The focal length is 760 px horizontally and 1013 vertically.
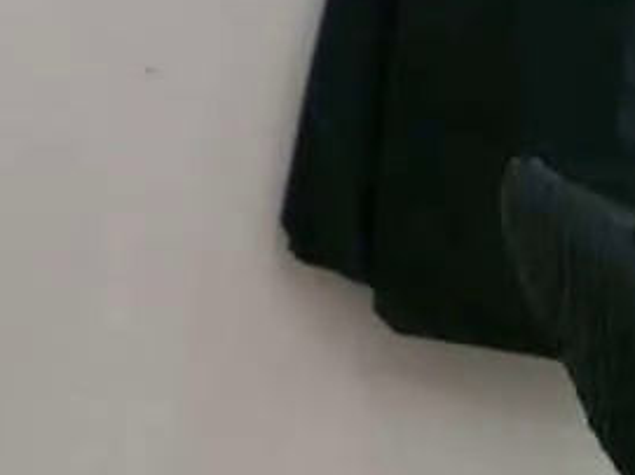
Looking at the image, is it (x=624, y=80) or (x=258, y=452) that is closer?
(x=624, y=80)

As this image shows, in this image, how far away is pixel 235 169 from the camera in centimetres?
58.4

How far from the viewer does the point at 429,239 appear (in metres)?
0.57

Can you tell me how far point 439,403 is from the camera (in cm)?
64.8

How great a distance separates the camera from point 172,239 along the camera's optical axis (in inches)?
23.14

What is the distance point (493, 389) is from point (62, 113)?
375 millimetres

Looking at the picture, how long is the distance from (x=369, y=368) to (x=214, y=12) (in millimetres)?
243

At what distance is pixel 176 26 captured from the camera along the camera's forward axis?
554mm

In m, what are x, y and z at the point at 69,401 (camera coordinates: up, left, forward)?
(-0.102, 0.201, 0.601)

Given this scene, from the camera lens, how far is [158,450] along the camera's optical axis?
2.039ft

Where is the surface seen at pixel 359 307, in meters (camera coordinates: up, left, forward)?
(-0.041, -0.030, 0.623)

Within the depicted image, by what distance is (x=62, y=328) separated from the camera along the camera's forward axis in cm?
58.8

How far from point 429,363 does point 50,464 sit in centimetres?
31.3

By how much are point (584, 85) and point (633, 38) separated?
1.49 inches

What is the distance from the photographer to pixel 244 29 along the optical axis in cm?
56.2

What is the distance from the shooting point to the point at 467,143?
550mm

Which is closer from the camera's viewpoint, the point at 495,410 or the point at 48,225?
the point at 48,225

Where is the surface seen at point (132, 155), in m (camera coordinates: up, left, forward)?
(0.046, 0.140, 0.568)

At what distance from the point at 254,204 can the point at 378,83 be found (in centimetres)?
11.5

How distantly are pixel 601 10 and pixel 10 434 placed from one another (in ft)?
1.61
